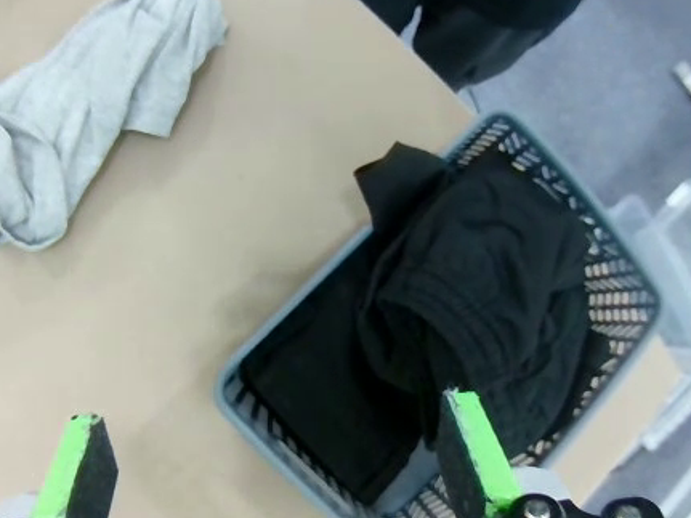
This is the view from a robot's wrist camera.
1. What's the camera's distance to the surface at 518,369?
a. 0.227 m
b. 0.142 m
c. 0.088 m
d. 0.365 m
d. 0.365 m
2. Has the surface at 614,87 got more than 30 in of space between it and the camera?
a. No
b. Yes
b. Yes
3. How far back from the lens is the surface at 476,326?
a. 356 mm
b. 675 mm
a. 356 mm
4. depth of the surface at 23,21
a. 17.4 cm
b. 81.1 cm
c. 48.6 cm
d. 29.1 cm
c. 48.6 cm
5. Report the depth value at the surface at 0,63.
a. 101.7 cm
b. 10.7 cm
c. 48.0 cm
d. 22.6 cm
c. 48.0 cm
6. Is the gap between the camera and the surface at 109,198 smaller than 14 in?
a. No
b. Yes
a. No
